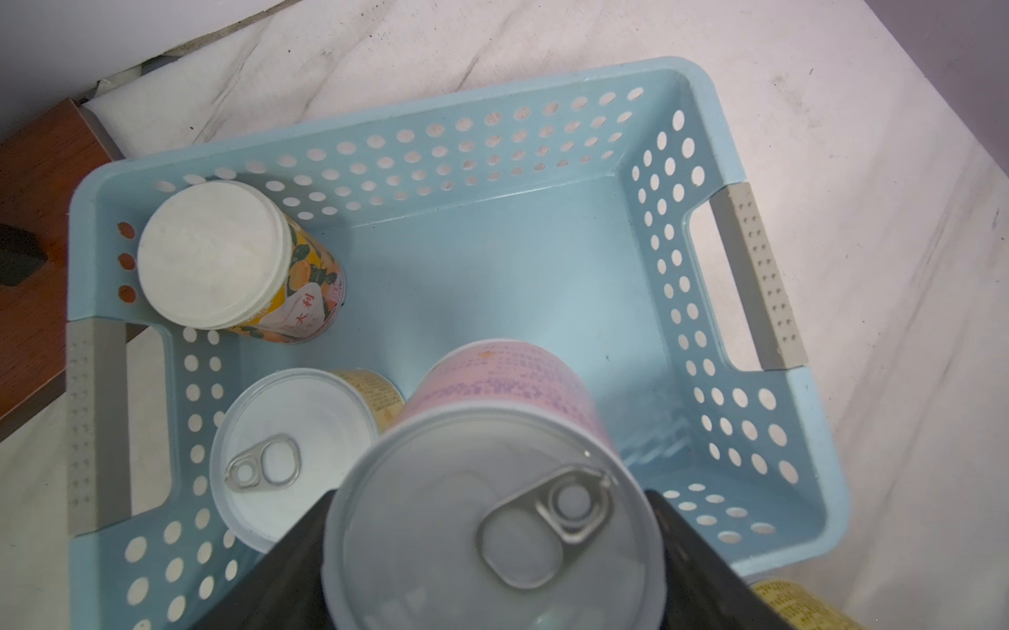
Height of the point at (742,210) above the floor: 8.3 centimeters.
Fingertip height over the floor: 12.9 centimeters.
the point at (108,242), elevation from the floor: 7.7 centimeters.
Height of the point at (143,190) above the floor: 7.5 centimeters.
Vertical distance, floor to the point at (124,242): 7.1 centimeters.
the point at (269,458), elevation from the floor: 6.0 centimeters.
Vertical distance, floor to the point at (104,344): 7.9 centimeters.
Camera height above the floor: 23.2 centimeters.
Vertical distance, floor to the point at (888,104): 0.0 centimeters.
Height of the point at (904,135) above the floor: 0.0 centimeters.
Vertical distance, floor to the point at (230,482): 6.2 centimeters.
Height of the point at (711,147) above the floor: 8.2 centimeters.
